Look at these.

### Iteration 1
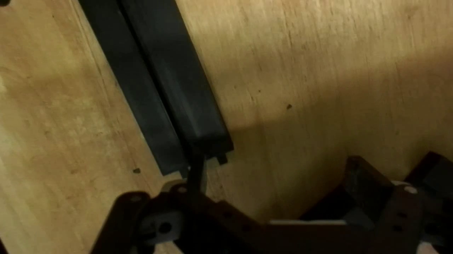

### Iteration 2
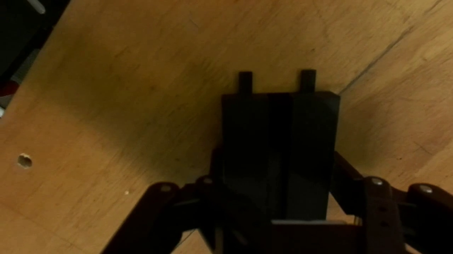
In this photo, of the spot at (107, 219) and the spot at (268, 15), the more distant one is the spot at (107, 219).
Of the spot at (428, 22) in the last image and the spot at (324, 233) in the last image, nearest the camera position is the spot at (324, 233) in the last image.
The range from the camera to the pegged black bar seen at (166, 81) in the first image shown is 20 cm.
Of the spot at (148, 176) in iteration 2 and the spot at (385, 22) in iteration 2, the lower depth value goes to the spot at (385, 22) in iteration 2.
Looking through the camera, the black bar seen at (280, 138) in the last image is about 15 cm away.
